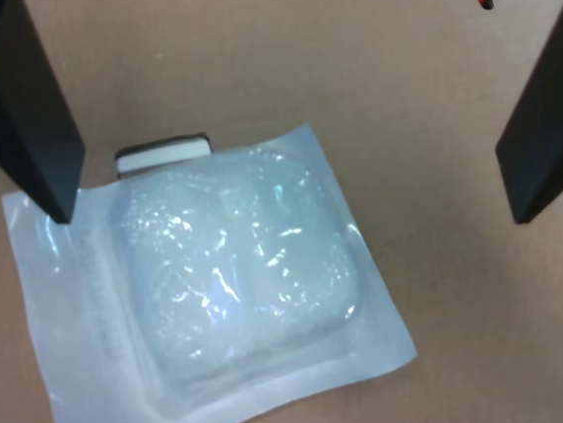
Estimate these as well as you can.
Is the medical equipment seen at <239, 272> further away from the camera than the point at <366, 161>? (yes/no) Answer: no
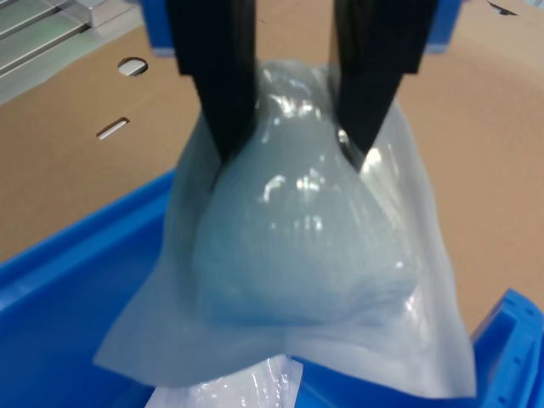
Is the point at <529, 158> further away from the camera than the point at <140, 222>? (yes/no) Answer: yes
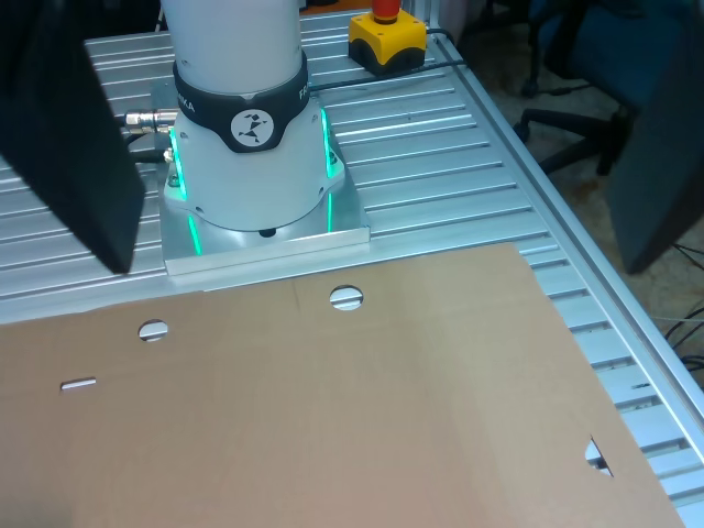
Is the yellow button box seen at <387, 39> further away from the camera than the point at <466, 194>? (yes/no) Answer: yes
